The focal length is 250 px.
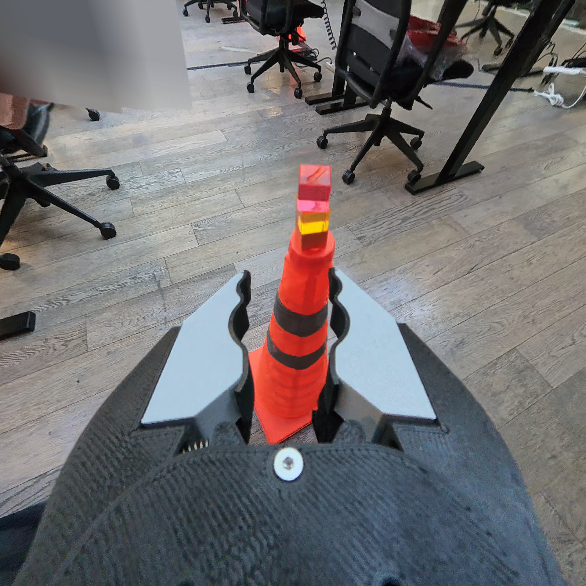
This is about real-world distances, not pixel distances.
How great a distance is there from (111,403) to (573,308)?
156.6cm

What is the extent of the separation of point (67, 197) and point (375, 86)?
1.638 meters

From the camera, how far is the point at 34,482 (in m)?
0.689

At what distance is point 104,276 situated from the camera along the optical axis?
3.465 feet

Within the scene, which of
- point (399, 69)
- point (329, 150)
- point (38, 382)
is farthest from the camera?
point (329, 150)

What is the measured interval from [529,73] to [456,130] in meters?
1.602

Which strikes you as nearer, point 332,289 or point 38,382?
point 332,289

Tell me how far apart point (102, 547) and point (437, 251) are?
1.376m

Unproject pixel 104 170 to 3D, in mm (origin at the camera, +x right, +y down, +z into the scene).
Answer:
(-975, -635, 1274)

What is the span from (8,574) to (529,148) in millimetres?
2890

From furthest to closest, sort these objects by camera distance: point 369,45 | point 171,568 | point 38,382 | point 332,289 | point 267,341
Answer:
point 369,45, point 38,382, point 267,341, point 332,289, point 171,568

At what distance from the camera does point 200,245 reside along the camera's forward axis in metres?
1.163

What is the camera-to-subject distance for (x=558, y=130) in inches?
72.21

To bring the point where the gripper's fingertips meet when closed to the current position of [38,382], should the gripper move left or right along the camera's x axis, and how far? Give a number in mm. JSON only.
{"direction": "left", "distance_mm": 853}

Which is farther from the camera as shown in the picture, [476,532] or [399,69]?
[399,69]

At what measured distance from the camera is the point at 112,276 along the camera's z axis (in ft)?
3.469

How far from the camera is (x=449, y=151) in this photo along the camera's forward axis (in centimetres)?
164.0

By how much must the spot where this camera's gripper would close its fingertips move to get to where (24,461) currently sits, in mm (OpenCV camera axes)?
(-777, 501, 560)

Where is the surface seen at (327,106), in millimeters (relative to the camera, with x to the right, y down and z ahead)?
(264, -1407, 1859)

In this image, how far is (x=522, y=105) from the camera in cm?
204.2

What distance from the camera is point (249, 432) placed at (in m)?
0.756

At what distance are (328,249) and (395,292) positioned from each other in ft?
2.973

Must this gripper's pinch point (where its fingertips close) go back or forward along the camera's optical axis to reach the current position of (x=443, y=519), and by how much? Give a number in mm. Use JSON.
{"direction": "back", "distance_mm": 110}

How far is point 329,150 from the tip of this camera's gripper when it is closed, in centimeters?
174.3

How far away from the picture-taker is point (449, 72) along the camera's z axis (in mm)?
1075

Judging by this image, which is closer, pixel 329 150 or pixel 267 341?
pixel 267 341

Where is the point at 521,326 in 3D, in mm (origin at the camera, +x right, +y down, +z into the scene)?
(919, 133, 988)
